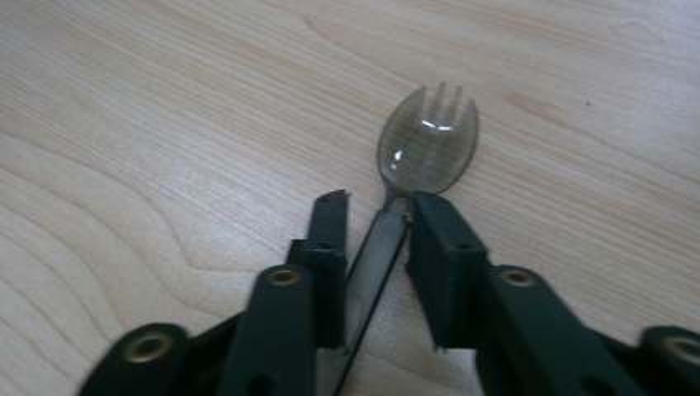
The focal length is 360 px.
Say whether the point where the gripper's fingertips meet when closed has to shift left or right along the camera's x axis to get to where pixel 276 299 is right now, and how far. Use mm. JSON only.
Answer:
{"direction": "left", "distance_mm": 22}

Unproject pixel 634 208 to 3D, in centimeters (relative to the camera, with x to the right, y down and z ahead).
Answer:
(9.5, 0.4, 11.8)

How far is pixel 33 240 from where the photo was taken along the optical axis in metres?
0.12

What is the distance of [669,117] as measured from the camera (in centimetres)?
13.2

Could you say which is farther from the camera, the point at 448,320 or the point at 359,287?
the point at 359,287

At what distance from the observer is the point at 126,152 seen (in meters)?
0.13

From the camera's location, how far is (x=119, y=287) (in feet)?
0.36

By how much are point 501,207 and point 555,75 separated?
0.212ft

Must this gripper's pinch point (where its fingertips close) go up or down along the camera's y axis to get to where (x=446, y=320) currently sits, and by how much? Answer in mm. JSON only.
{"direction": "down", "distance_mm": 19}

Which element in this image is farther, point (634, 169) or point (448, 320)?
point (634, 169)

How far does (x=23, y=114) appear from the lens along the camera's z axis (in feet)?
0.45

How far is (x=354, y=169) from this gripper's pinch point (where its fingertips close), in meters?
0.02

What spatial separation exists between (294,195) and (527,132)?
0.285 feet

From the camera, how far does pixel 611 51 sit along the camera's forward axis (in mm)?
146

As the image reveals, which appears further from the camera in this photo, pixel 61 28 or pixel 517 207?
pixel 61 28

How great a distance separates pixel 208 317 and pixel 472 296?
7.6 cm

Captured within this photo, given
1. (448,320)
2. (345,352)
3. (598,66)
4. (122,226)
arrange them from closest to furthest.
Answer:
(448,320), (345,352), (122,226), (598,66)

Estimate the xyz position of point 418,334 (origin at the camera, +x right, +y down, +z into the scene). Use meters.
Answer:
(0.020, 0.040, 0.104)

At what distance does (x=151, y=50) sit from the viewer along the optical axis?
149mm

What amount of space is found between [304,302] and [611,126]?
0.436 feet

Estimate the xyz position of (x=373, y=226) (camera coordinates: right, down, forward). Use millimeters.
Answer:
(6, 8, 94)

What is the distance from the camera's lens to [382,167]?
0.11 metres

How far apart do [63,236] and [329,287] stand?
9.9 cm

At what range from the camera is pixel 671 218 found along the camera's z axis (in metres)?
0.12

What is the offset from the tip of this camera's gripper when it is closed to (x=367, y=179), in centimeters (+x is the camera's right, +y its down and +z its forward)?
(-0.3, -1.3, 0.6)

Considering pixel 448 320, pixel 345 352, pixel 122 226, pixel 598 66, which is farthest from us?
pixel 598 66
